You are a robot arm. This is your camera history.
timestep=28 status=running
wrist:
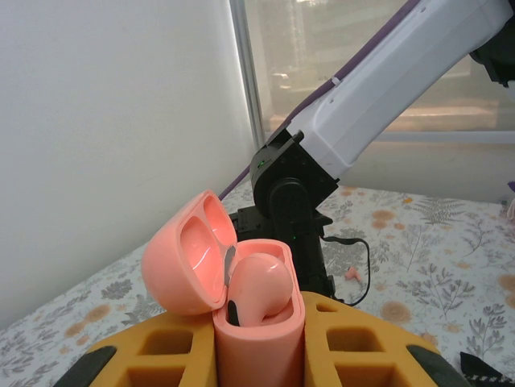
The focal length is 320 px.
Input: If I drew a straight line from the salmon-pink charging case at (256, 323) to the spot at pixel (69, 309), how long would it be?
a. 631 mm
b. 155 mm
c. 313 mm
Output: a
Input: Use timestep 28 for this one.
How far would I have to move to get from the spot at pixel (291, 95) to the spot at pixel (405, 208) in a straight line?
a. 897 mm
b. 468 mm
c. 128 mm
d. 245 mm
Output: b
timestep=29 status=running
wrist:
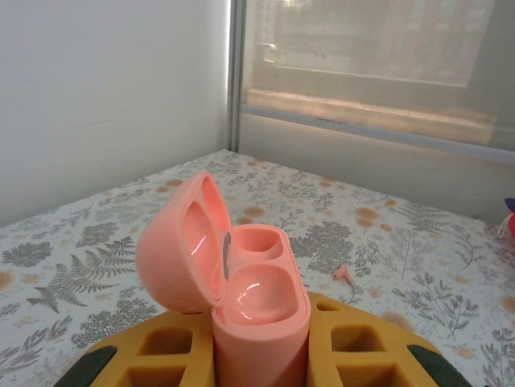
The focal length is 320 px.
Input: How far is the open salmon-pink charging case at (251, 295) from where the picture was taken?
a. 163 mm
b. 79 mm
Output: b
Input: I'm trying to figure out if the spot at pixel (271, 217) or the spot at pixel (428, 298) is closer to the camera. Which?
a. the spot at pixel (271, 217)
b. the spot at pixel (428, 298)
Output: b
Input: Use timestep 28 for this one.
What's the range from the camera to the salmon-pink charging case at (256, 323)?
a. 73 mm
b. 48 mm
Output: a
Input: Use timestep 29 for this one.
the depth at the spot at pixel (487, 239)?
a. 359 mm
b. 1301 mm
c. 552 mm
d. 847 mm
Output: c
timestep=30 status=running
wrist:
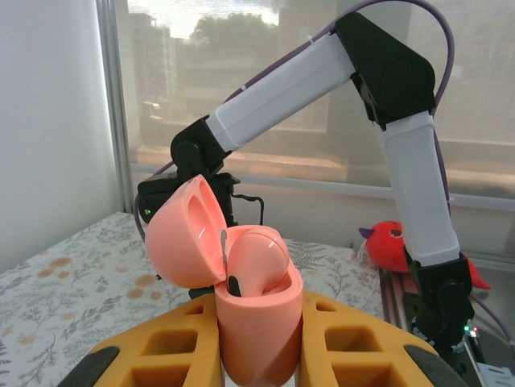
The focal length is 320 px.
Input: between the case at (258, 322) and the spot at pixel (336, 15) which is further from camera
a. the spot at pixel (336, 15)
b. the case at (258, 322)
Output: a
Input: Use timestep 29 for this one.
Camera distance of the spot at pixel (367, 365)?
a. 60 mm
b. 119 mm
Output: a
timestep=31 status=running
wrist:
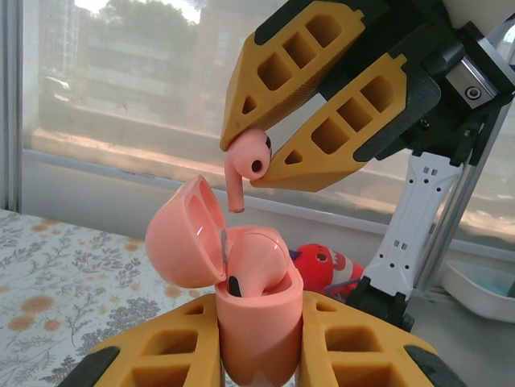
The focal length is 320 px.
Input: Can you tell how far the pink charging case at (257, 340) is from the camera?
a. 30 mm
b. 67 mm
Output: b
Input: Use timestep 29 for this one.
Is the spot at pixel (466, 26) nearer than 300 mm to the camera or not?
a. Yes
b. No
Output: b
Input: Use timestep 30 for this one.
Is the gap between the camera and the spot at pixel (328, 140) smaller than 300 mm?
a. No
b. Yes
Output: a
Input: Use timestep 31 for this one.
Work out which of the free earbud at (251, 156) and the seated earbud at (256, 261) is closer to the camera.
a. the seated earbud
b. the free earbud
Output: a
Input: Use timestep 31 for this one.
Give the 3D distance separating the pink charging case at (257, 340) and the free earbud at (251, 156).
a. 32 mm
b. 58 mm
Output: b
